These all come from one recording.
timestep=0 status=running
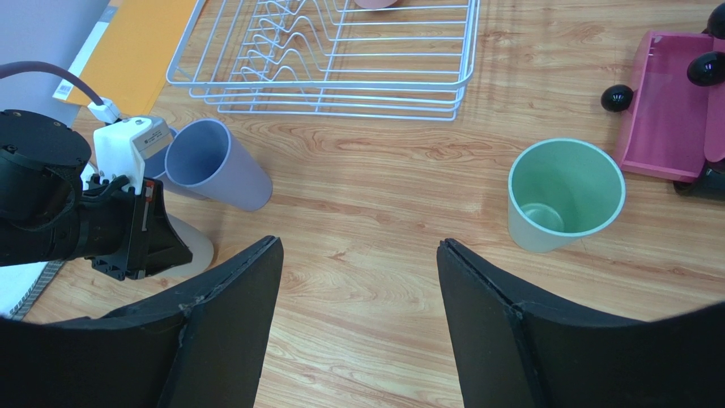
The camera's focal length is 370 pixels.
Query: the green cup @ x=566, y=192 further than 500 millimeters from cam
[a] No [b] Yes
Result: a
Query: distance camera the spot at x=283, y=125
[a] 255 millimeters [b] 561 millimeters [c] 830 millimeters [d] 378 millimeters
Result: b
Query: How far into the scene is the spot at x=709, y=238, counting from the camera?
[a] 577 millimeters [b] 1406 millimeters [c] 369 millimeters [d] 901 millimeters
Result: c
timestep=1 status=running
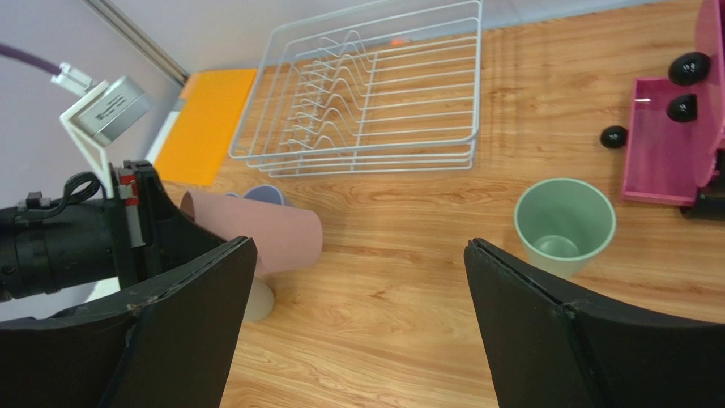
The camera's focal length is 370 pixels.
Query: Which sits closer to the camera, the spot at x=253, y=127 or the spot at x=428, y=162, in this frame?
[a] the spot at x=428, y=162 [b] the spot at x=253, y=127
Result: a
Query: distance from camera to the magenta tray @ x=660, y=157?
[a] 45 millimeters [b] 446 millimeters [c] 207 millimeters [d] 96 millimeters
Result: b
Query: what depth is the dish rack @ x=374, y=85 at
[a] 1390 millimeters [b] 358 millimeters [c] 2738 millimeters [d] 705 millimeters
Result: d
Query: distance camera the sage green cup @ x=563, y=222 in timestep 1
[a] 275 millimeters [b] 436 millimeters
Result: b
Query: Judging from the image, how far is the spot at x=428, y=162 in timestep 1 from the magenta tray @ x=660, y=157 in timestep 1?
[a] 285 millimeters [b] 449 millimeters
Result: a
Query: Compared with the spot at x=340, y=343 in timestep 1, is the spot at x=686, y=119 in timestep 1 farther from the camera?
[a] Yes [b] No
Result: b
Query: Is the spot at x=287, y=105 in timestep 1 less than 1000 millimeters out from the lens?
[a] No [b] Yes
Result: b
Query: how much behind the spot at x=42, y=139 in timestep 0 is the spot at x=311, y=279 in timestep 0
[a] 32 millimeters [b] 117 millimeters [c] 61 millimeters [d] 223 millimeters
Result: d
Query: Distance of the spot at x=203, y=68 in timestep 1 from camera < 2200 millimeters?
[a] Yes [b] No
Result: a
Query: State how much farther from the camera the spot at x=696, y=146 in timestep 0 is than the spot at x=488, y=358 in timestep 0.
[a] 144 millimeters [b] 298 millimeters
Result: b
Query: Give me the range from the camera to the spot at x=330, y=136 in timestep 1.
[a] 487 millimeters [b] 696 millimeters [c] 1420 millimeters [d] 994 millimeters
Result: b
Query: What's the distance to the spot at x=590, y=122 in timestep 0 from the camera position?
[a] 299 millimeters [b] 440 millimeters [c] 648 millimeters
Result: b
